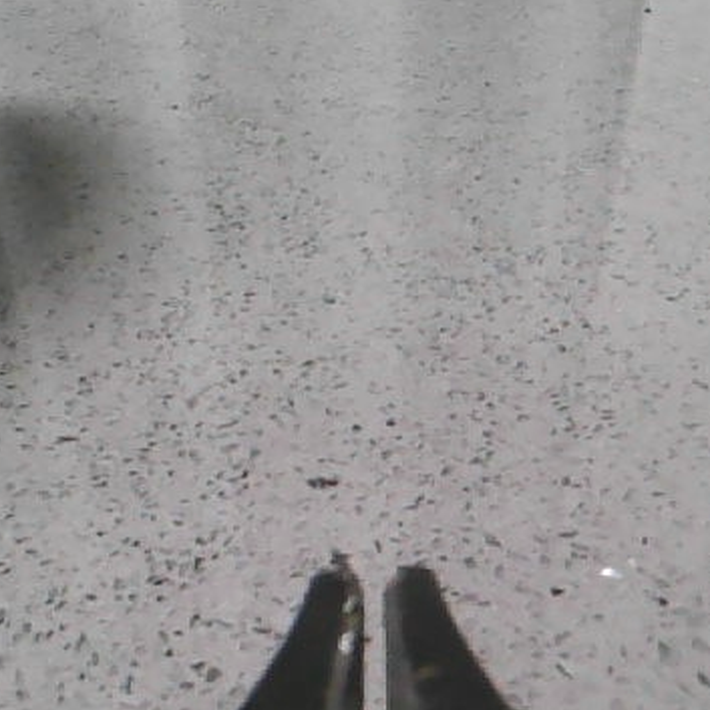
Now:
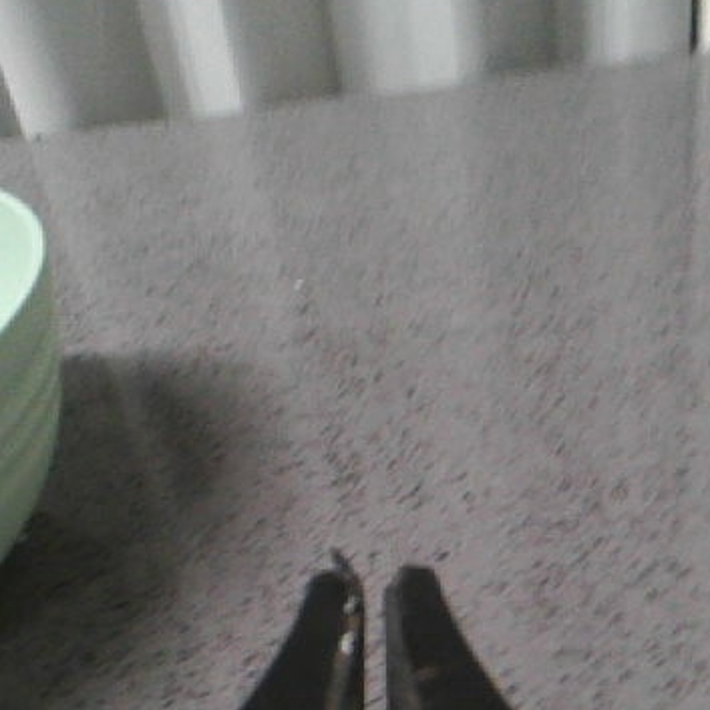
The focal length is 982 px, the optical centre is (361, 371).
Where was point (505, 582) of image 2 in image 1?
[397, 327]
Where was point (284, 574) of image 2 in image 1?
[142, 304]
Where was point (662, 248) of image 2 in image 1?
[607, 57]
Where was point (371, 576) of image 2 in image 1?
[243, 312]
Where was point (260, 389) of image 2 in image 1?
[142, 140]
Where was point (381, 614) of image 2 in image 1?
on the gripper
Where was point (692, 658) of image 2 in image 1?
[600, 406]
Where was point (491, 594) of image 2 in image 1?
[380, 336]
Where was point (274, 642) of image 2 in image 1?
[118, 364]
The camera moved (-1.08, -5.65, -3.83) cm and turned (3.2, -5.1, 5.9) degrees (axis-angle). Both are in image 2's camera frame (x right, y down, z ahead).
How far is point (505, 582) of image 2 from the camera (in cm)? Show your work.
Match in image 1: (397, 327)
Lens distortion: small
With the camera's turn undone = (397, 327) rotated by (-3.2, 5.1, -5.9) degrees = (483, 374)
Parallax in y = 374 − 582 = -208 px
Pixels from centre = 374 − 371 = 3 px
Depth = (focal length × move down − pixels from centre × move ahead) ÷ parallax = (982 × (-5.65) − 3 × (-3.83)) ÷ (-208) = (-5548.3 − (-11.49)) ÷ (-208) = -5536.81 ÷ (-208) = 26.6 cm
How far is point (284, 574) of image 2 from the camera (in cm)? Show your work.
Match in image 1: (142, 304)
Lens distortion: small
With the camera's turn undone = (142, 304) rotated by (-3.2, 5.1, -5.9) degrees = (230, 378)
Parallax in y = 378 − 574 = -196 px
Pixels from centre = 378 − 371 = 7 px
Depth = (focal length × move down − pixels from centre × move ahead) ÷ parallax = (982 × (-5.65) − 7 × (-3.83)) ÷ (-196) = (-5548.3 − (-26.81)) ÷ (-196) = -5521.49 ÷ (-196) = 28.2 cm
